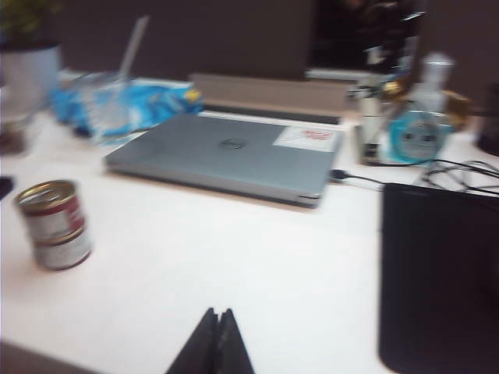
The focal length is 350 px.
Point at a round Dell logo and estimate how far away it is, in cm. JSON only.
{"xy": [235, 143], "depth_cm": 56.7}
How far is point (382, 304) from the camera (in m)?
0.307
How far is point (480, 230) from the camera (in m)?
0.399
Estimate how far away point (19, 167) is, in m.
0.546
